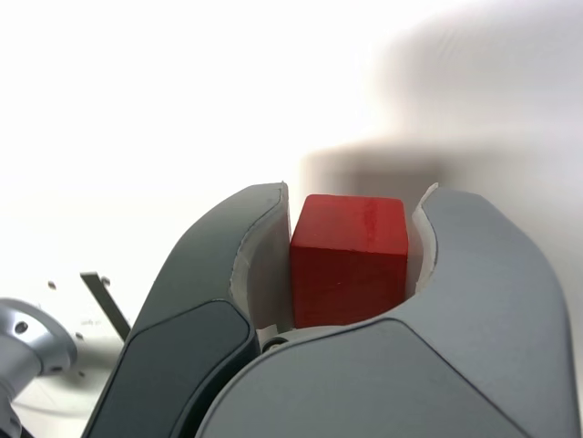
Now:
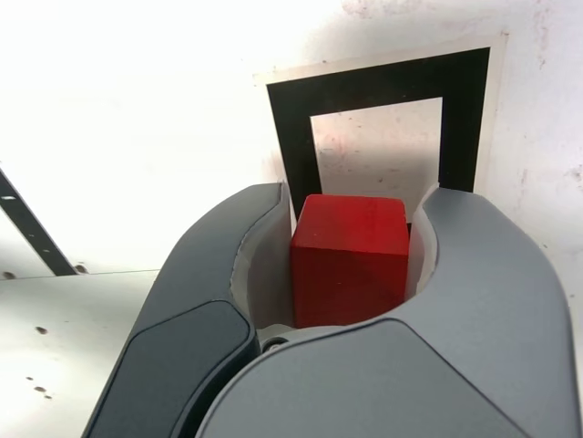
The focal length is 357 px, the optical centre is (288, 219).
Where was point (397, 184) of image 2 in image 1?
hidden
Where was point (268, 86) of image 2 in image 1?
hidden
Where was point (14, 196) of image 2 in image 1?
hidden
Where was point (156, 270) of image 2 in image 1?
hidden
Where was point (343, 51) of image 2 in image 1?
hidden
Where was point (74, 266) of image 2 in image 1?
hidden
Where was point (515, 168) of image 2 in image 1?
hidden
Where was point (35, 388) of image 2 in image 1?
out of view
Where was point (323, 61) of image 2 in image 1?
hidden
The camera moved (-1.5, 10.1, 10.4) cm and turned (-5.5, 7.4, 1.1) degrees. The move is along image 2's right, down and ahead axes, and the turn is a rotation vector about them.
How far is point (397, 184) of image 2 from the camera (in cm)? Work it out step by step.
Same point in image 1: hidden, so can't triangulate
Estimated depth ≈ 18.9 cm
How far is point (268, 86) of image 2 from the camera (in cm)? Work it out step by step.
Same point in image 1: hidden, so can't triangulate
Estimated depth ≈ 16.6 cm
